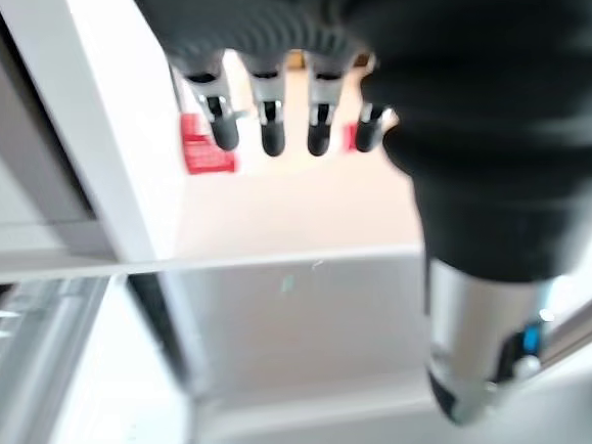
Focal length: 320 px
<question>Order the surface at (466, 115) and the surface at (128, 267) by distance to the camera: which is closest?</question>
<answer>The surface at (466, 115)</answer>
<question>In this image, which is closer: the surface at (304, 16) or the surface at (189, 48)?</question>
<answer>The surface at (304, 16)</answer>
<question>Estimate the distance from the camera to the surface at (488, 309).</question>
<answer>3.3 in</answer>
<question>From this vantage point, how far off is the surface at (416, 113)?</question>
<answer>2.4 in</answer>
